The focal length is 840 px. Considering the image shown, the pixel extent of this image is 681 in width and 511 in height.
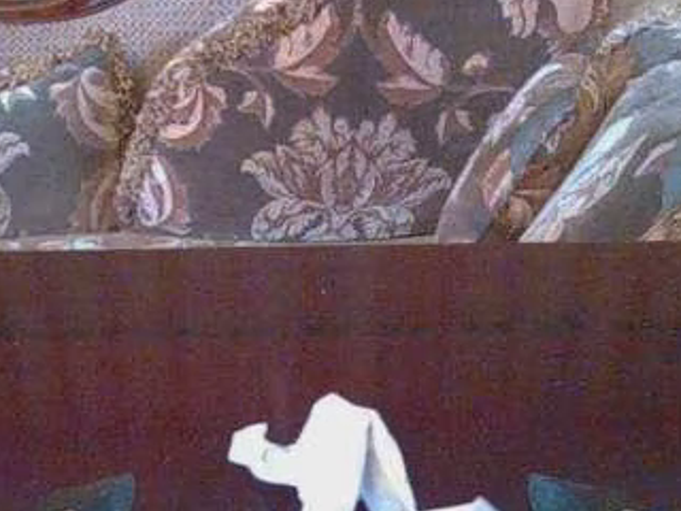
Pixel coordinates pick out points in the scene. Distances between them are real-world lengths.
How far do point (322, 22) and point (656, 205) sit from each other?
64.2 cm

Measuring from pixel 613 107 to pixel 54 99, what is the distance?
2.685 ft

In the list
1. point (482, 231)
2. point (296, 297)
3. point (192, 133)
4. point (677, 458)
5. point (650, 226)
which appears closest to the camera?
point (677, 458)

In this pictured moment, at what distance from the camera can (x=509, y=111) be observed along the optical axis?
1.065m

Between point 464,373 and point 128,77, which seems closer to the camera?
point 464,373

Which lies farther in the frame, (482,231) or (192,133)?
(192,133)

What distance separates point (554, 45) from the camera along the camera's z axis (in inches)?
48.23

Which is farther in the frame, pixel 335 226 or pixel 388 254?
pixel 335 226

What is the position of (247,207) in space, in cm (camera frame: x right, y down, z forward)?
(-14.0, -7.1, 125.5)

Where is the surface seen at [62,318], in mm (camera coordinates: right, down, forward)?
(-113, 26, 333)

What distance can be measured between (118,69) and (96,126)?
0.100 metres

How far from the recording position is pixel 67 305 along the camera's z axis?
34.2cm

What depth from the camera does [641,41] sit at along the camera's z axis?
1197 mm

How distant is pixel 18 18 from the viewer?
1.440m

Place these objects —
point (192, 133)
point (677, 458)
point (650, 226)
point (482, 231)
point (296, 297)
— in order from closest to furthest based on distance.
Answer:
point (677, 458) → point (296, 297) → point (650, 226) → point (482, 231) → point (192, 133)

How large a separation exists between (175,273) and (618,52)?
1013 mm

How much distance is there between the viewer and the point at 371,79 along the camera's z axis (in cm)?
124.1

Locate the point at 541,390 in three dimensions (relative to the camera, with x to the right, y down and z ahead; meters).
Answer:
(0.070, 0.048, 0.294)

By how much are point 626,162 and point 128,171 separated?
30.68 inches

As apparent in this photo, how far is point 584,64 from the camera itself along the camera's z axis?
1.069 metres

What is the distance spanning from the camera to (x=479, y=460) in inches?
10.21

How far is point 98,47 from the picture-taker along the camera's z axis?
1.312 metres

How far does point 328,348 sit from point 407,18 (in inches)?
38.87
